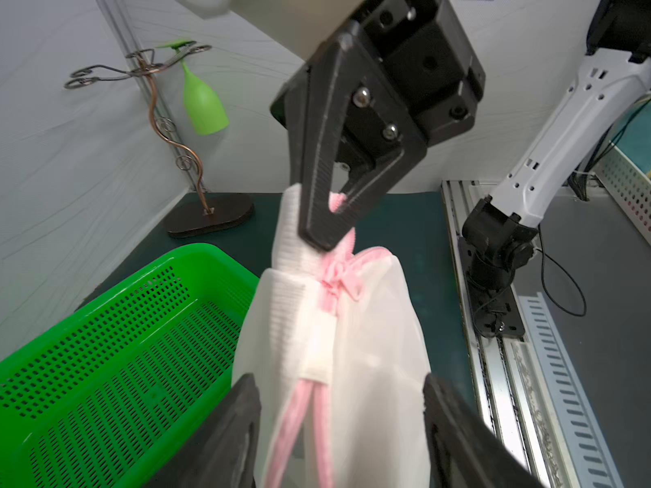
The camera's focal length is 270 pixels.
the spot at pixel (79,205) z distance from camera = 58.5 centimetres
proximity winner the spot at pixel (437,287) vs the spot at pixel (597,37) = The spot at pixel (597,37)
camera depth of the spot at pixel (86,139) = 59.0 centimetres
distance between the spot at pixel (58,203) and the spot at pixel (437,287) = 72.2 centimetres
farther from lens, the spot at pixel (36,383) or the spot at pixel (58,203) = The spot at pixel (58,203)
the spot at pixel (462,409) camera range = 7.4 centimetres
Euclidean the spot at pixel (36,383)–the spot at pixel (79,205) = 32.9 centimetres
